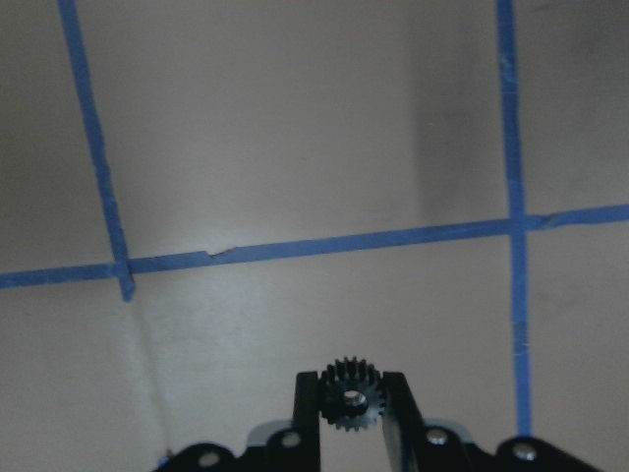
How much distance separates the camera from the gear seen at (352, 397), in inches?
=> 6 inches
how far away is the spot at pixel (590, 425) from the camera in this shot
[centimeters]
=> 31 centimeters
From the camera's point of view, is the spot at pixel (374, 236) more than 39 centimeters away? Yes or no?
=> no
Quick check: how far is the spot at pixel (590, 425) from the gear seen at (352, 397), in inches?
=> 10 inches
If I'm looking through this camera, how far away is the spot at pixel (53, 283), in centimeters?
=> 29 centimeters
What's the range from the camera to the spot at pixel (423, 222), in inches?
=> 11 inches
